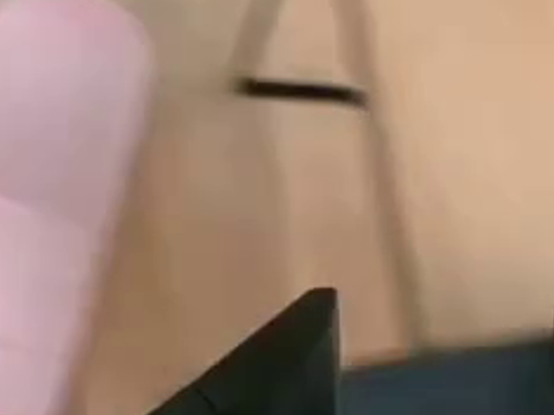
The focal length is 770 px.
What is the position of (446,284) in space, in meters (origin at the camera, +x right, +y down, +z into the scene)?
(0.045, 0.020, 0.199)

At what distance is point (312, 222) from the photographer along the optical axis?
0.374m

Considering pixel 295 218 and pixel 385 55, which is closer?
pixel 385 55

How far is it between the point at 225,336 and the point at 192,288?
0.025 meters

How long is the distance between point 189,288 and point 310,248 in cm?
6.0

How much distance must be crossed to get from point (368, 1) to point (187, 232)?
15.2 centimetres

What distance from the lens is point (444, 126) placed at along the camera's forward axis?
0.226 meters

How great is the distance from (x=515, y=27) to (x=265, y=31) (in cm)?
19.8

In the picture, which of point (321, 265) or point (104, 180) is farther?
point (321, 265)

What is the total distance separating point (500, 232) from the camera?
211 mm

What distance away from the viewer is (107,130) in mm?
343

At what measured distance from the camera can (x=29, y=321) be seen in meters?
0.270

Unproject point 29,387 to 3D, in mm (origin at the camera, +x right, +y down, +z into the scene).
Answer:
(-81, 60, 269)

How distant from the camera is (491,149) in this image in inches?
8.89

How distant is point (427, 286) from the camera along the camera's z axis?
197mm

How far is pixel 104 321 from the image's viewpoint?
327mm

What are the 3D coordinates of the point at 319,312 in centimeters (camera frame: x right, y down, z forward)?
(0.6, 1.3, 9.6)

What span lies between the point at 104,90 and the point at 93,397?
0.131m

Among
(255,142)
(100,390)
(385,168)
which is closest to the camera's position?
(385,168)

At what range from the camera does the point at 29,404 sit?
0.270 meters

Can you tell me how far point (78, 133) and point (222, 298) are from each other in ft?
0.307

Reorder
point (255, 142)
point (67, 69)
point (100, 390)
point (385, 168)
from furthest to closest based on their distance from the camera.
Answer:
point (255, 142) → point (67, 69) → point (100, 390) → point (385, 168)

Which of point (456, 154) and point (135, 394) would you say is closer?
point (456, 154)
